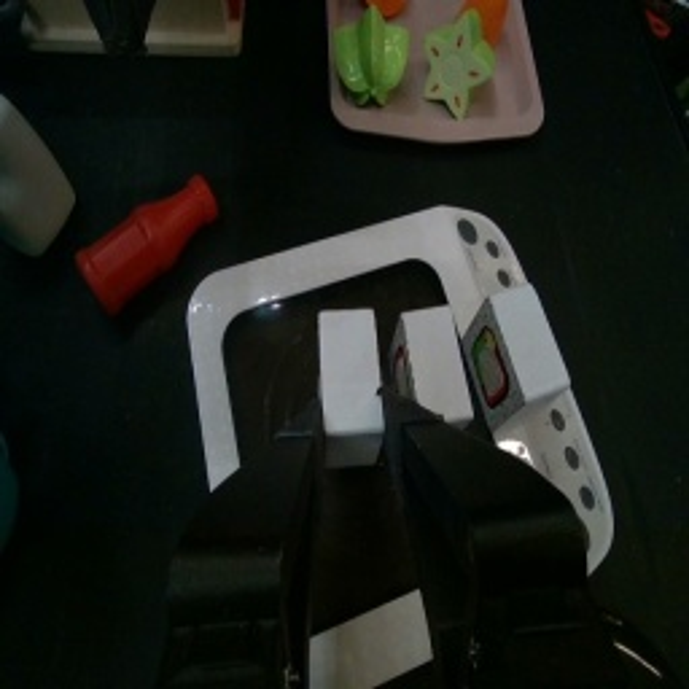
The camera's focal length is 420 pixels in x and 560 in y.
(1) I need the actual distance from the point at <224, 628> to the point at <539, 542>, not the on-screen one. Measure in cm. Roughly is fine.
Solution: Around 5 centimetres, point to point.
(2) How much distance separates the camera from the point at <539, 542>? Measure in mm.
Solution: I'd estimate 72 millimetres.
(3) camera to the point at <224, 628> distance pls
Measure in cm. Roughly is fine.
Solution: It's 7 centimetres away.
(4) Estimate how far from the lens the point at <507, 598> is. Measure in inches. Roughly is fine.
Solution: The point at <507, 598> sits about 3 inches away.
